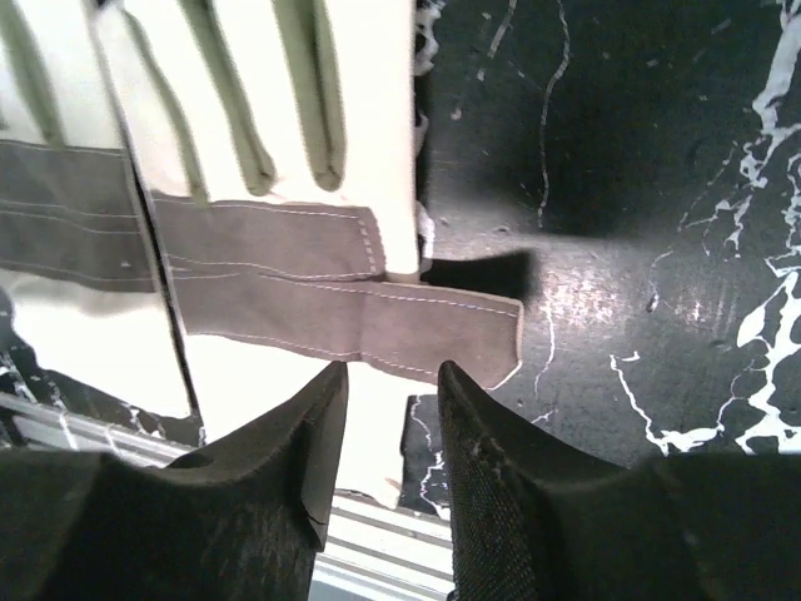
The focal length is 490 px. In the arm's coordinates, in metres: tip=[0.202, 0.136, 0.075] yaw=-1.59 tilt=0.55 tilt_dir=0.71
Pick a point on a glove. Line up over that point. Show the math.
Glove: at (79, 282)
Going straight down, the gripper lands at: (443, 302)
Gap right in the image ≈ -0.210 m
Gap up in the image ≈ -0.027 m (as if seen from straight overhead; perspective puts the point's pixel above the landing spot)
Image right, in the arm's axes = (cos(yaw), sin(yaw)) = (cos(-1.59), sin(-1.59)) = (-0.019, -1.000)
Image up, in the arm's axes = (-sin(yaw), cos(yaw)) = (1.000, -0.019)
Move = gap right · image right + gap up · image up = -0.210 · (-0.019, -1.000) + (-0.027) · (1.000, -0.019) = (-0.023, 0.211) m
New position = tip + move = (0.202, 0.136) + (-0.023, 0.211) = (0.179, 0.347) m
Length of the move = √((-0.023)² + 0.211²) = 0.212 m
Lined up already (within 0.02 m)? 0.212 ≥ 0.02, so no
